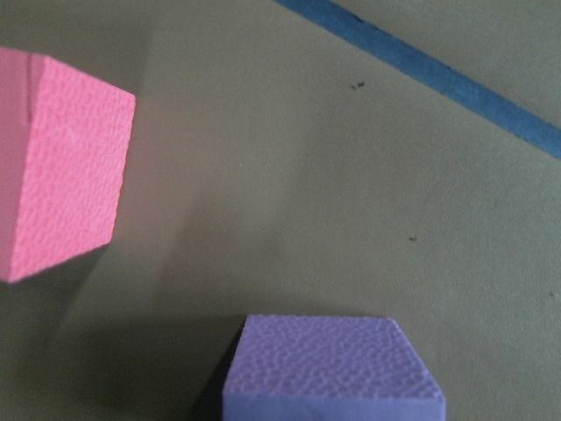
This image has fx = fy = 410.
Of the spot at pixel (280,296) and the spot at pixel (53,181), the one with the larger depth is the spot at pixel (280,296).
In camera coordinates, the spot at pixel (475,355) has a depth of 16.9 centimetres.
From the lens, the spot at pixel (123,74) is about 16.2 centimetres away.
